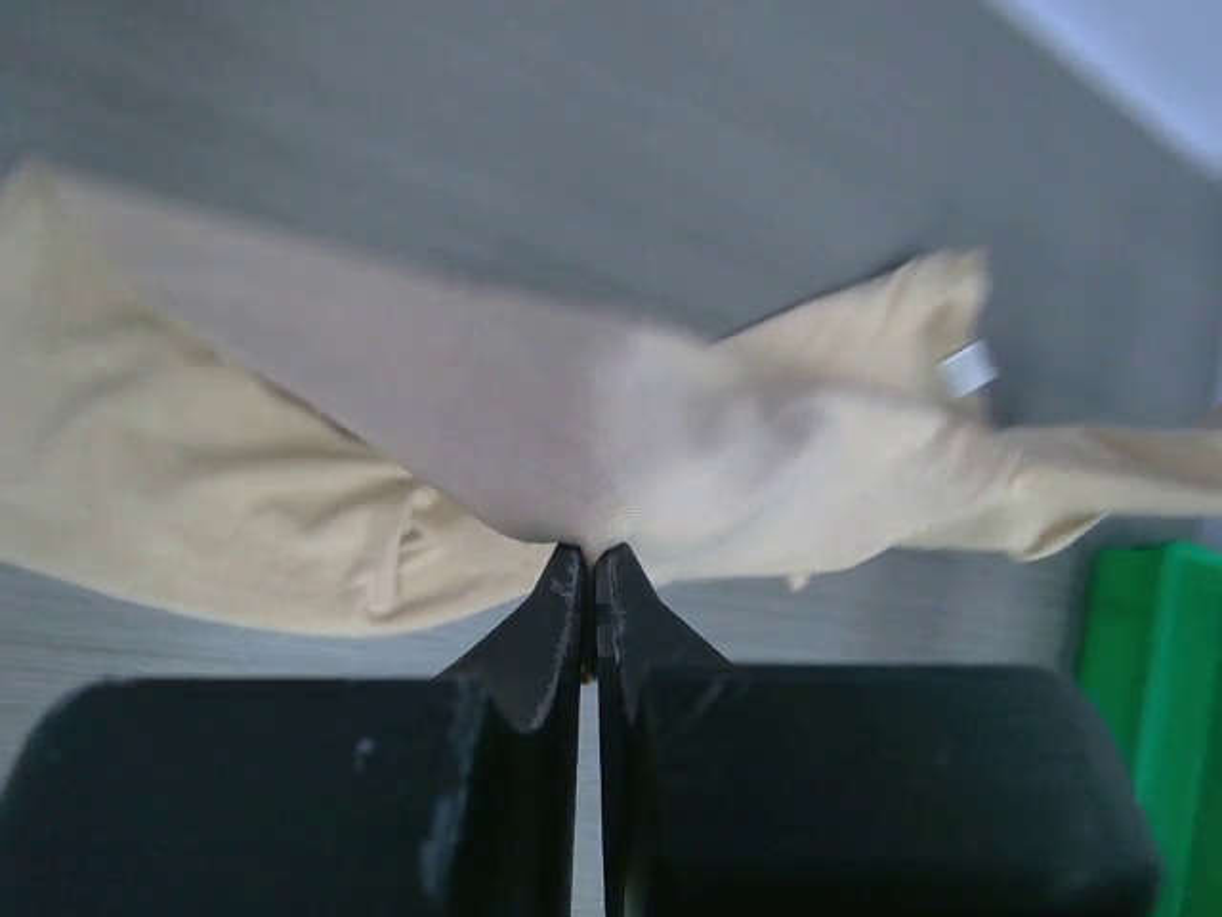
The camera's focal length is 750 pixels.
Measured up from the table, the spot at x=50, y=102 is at 0 mm.
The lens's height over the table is 369 mm.
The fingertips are 236 mm off the table.
